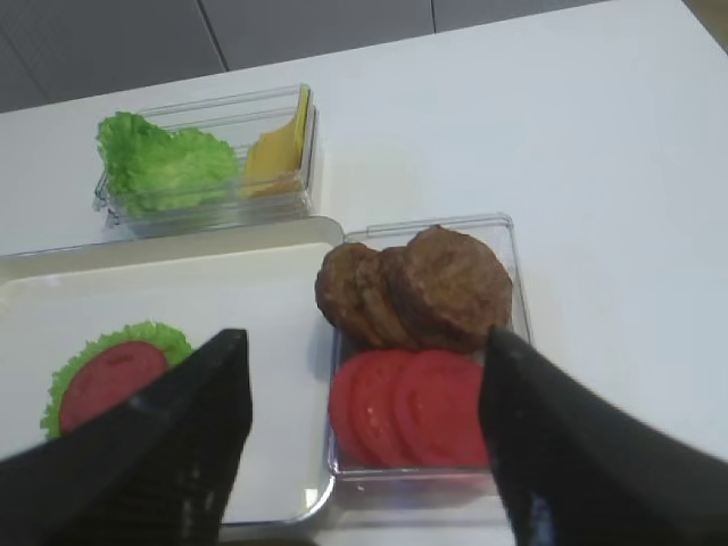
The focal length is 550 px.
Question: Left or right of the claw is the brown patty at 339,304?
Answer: left

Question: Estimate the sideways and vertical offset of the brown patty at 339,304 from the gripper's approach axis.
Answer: left 0.02 m, then down 0.10 m

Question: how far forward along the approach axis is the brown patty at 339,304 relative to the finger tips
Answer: 0.23 m

